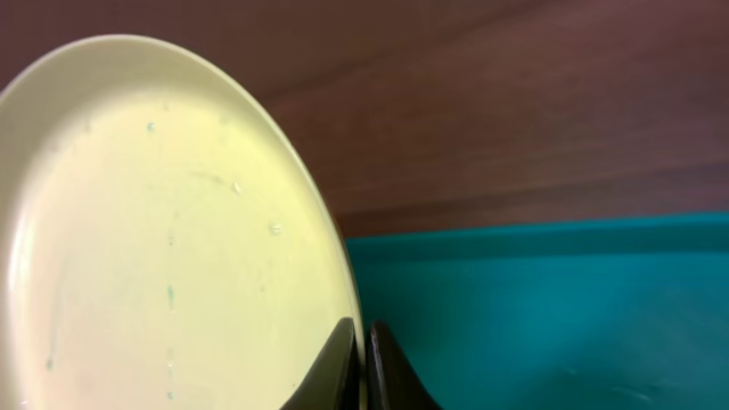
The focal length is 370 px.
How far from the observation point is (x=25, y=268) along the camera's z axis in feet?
0.50

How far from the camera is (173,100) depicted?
0.395ft

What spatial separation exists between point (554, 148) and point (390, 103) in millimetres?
137

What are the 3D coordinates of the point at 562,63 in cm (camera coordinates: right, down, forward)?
(13.1, -9.1, 23.9)

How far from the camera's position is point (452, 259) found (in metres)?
0.22

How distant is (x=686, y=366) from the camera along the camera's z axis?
0.15 m

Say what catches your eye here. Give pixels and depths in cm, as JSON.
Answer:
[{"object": "droplets", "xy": [273, 227], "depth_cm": 11.0}]

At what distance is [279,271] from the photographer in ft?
0.37

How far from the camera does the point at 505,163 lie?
23.2cm

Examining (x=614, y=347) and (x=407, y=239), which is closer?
(x=614, y=347)

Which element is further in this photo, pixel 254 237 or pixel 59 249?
pixel 59 249

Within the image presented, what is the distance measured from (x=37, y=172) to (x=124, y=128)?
5.2 cm

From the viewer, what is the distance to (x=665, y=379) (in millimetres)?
154

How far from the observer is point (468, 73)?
27.6cm

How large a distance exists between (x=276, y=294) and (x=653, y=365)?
0.16 m

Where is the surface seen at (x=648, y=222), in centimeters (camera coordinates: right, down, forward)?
(13.7, 0.9, 17.5)

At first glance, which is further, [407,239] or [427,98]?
[427,98]

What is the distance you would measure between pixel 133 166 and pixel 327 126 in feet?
0.73
